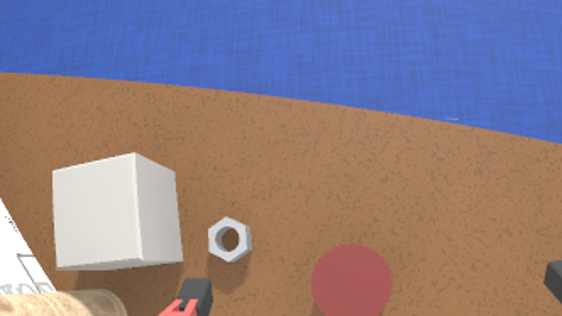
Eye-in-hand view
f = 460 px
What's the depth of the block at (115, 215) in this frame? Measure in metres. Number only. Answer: 0.160
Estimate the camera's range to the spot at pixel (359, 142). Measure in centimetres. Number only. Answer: 19.0
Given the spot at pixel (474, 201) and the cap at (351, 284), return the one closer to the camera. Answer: cap at (351, 284)
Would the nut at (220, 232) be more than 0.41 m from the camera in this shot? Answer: no
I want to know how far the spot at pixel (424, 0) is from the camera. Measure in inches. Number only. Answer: 7.9
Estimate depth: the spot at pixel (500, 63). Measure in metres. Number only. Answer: 0.187
